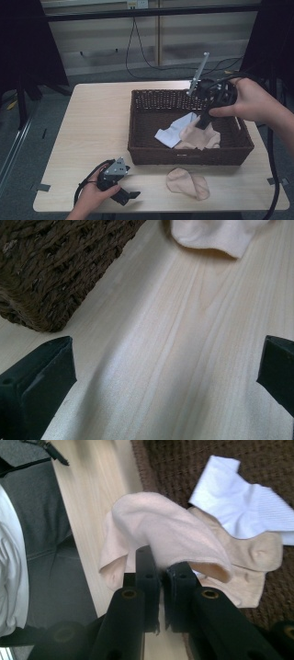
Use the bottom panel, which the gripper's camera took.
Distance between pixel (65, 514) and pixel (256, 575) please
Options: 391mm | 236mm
391mm
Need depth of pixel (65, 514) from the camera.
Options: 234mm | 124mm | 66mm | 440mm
440mm
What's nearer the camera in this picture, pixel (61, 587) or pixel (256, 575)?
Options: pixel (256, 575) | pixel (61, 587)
pixel (256, 575)
